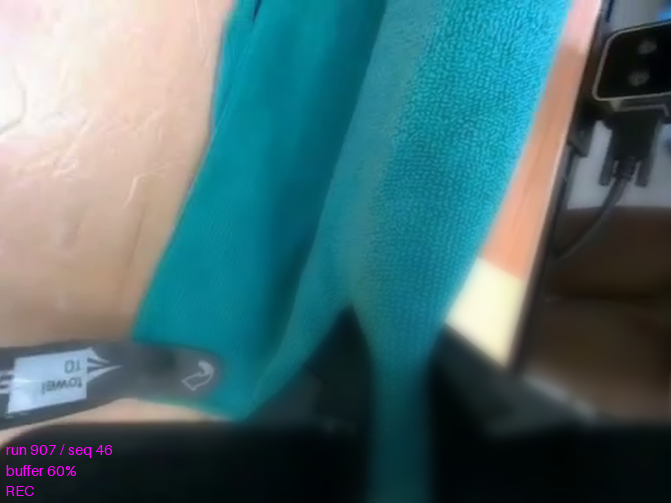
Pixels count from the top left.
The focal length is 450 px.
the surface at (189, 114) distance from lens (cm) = 13.6
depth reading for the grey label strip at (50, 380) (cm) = 12.2
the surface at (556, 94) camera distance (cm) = 25.1
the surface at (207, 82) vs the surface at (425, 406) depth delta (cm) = 5.4
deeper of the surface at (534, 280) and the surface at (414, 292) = surface at (534, 280)
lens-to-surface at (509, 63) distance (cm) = 9.5
